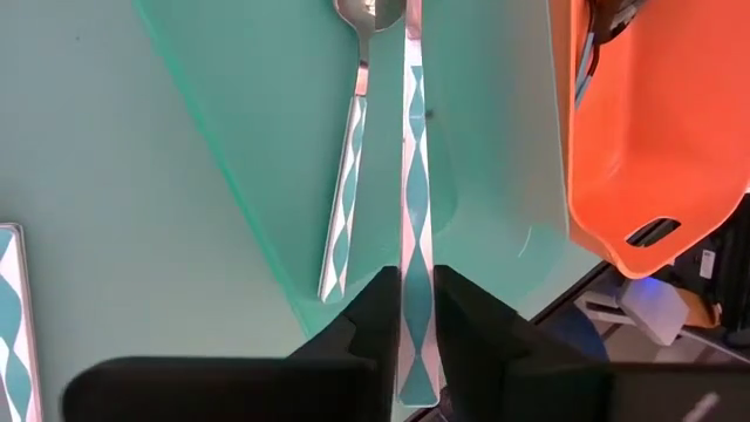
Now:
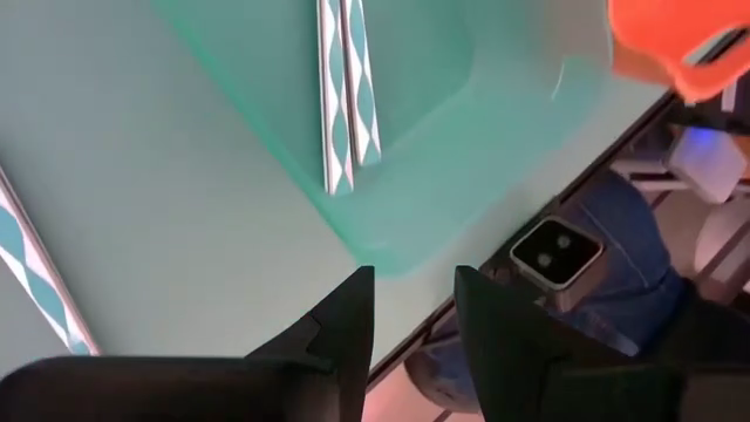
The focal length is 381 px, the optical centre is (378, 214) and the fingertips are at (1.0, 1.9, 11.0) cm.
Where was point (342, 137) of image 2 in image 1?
[343, 251]
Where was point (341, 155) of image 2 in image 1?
[339, 265]
